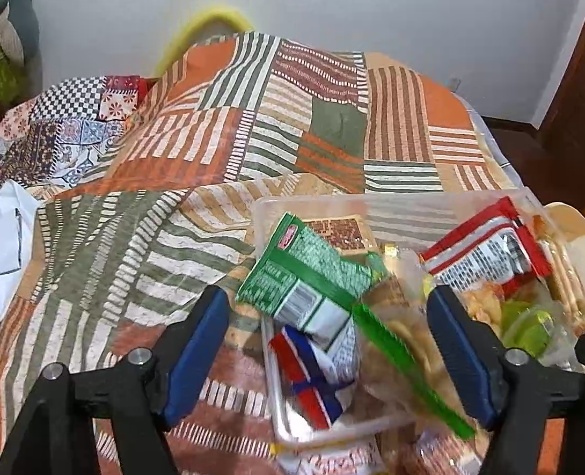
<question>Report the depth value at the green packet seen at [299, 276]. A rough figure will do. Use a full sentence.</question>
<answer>Relative to the camera, the green packet seen at [299, 276] sits at a depth of 164 mm.</answer>
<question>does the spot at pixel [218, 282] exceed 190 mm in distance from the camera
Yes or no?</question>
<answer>yes</answer>
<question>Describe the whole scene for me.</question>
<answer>A clear plastic bin filled with shiny packets and other items rests on a patchwork cloth with striped and patterned panels. Some of the packets are green and one is red, and more items lie in front of the bin. Dark gripper fingers come in from the lower part of the view.</answer>
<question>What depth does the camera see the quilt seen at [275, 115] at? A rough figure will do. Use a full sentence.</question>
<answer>The camera sees the quilt seen at [275, 115] at a depth of 470 mm.</answer>
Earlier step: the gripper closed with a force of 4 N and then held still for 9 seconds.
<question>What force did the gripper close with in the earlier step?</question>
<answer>4 N</answer>
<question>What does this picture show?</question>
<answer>Dark gripper fingers reach in around a clear plastic bin of colourful packets and other items, which sits on a striped patchwork cloth.</answer>
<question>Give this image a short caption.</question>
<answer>Gripper over a bin of packets</answer>
